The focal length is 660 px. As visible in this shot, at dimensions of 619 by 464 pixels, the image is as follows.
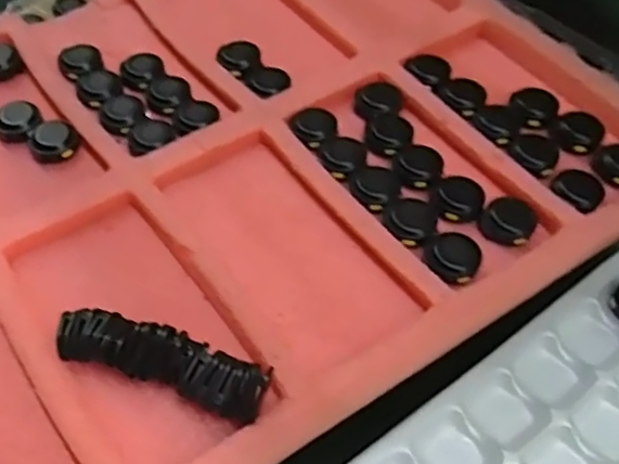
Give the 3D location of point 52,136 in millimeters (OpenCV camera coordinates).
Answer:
(-164, -61, 409)

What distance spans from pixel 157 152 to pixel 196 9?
0.468 feet

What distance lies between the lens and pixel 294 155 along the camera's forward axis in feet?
1.365

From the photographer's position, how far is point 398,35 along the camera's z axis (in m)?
0.489

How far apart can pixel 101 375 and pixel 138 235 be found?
0.090 meters

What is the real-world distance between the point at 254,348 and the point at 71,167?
174 mm

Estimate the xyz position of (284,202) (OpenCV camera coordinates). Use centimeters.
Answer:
(-1.6, -1.7, 39.4)

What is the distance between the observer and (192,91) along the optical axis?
44.2 cm

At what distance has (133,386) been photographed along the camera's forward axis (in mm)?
319

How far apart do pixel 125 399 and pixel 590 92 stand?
35.9 cm

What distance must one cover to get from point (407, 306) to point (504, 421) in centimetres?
10.8

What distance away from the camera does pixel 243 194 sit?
394mm

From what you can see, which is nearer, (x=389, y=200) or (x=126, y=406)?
(x=126, y=406)

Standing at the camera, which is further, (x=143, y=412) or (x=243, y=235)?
(x=243, y=235)

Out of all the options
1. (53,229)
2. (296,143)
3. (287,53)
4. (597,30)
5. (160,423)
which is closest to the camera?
(160,423)

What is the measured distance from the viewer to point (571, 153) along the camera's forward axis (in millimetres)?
437

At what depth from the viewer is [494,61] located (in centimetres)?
47.8

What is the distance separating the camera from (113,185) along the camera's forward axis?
0.388 m

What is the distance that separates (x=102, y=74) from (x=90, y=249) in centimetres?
14.7

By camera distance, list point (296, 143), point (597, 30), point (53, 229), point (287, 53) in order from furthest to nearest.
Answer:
point (597, 30), point (287, 53), point (296, 143), point (53, 229)

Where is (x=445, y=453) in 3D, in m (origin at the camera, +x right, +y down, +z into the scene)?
(0.078, 0.130, 0.383)

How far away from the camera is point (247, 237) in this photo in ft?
1.224

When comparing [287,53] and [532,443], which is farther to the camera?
[287,53]
